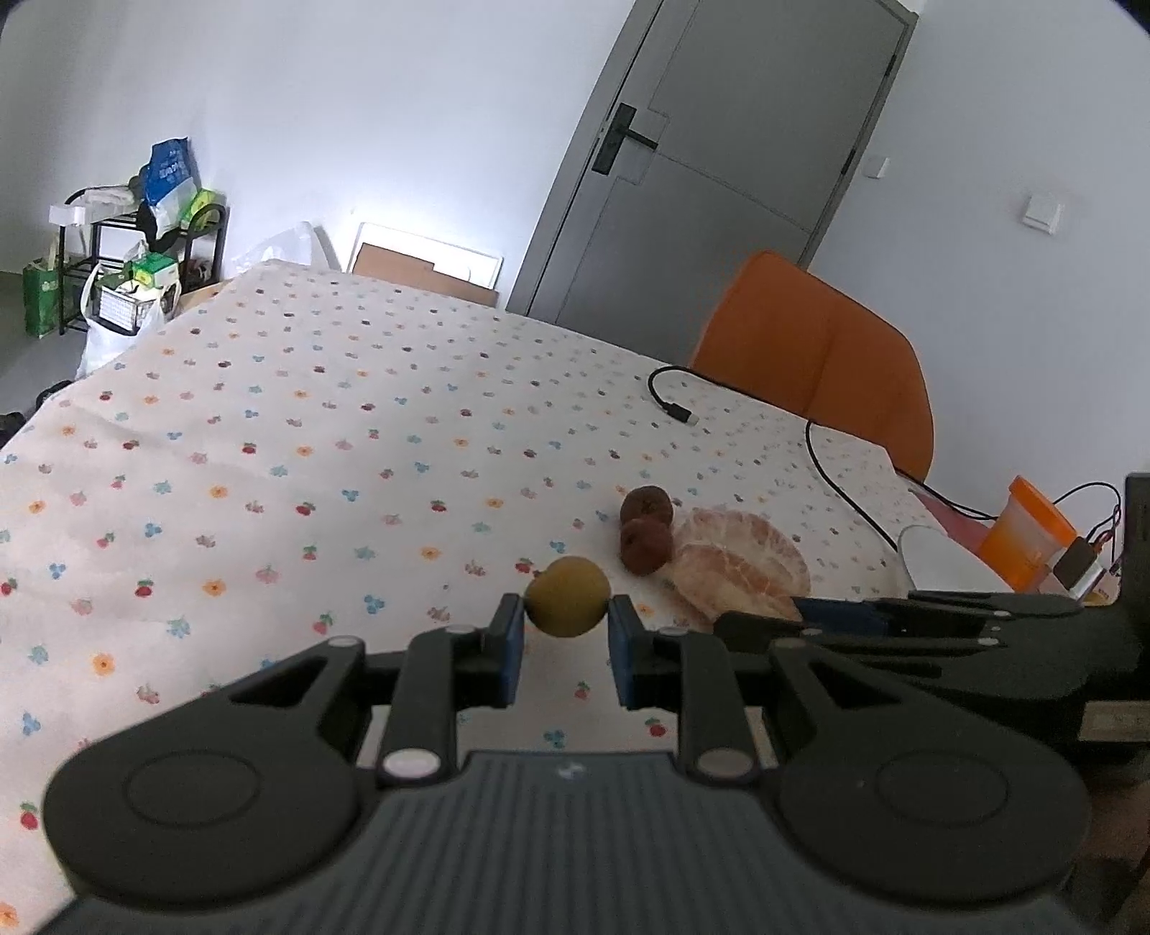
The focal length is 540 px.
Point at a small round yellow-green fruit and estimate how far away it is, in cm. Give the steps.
Position in the image: (568, 598)
Opposite edges: (544, 570), (594, 625)
Span in pixels = √((594 - 544)² + (625 - 570)²) = 74 px
Real span ≈ 2.2 cm
Depth = focal length × real span / span in pixels = 540 × 2.2 / 74 = 16.1 cm
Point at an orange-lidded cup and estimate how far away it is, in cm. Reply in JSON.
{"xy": [1020, 527], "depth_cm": 40.5}
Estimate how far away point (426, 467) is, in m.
0.24
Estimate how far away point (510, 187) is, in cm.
142.0
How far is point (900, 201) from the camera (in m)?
1.19
